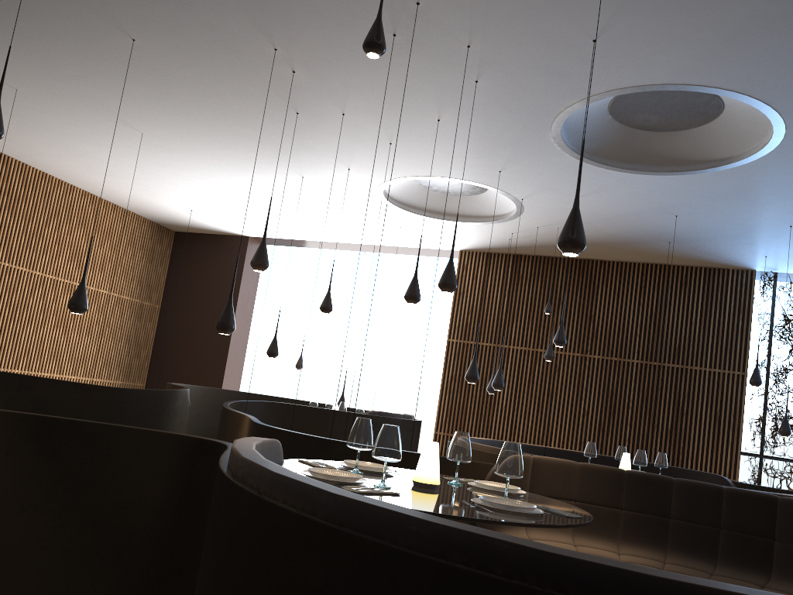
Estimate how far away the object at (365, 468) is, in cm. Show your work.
Edge pixels: (342, 465), (394, 472)
Physical size ~ 30.3 cm
Apparent size = sqrt((394 - 342)**2 + (472 - 465)**2) = 52 px
Focal length ~ 690 px
Depth = focal length * physical size / apparent size = 690 * 30.3 / 52 = 402.1 cm
